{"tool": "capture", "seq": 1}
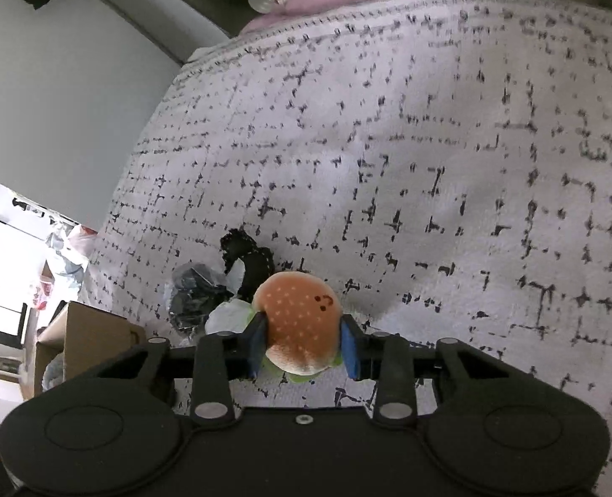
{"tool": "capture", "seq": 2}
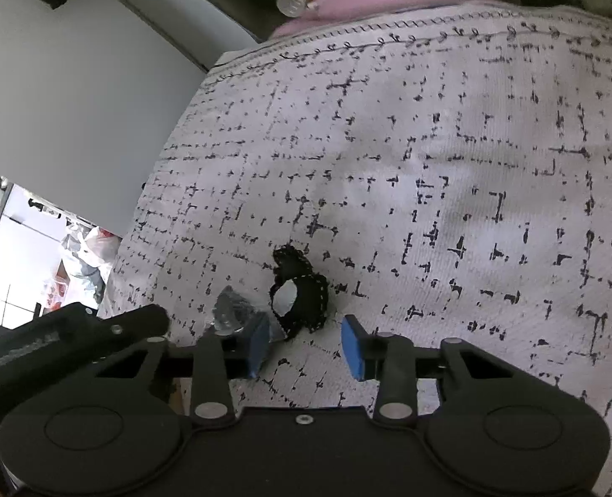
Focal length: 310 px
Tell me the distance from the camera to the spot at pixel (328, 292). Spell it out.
Twenty-one centimetres.
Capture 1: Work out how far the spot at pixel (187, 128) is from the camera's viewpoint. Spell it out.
Thirty-eight centimetres.
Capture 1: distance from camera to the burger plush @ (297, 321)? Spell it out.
Thirteen centimetres.
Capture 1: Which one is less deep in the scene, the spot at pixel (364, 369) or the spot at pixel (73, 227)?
The spot at pixel (364, 369).
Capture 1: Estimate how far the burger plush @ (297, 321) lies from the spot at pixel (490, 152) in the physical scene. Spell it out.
Fifteen centimetres.
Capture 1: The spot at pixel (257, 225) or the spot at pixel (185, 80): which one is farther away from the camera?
The spot at pixel (185, 80).
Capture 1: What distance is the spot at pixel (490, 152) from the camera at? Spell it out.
Sixteen centimetres.
